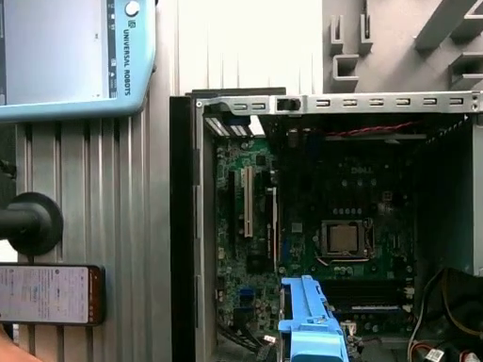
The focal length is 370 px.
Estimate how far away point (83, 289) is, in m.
0.473
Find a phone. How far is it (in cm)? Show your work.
Pixel: (63, 295)
Opposite edges: (44, 323), (45, 264)
Apparent size = √((45 - 44)² + (323 - 264)²) = 59 px
Actual size ≈ 7.6 cm
Depth = focal length · actual size / apparent size = 370 · 7.6 / 59 = 47.7 cm
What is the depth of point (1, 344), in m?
0.476
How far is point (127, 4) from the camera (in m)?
0.445
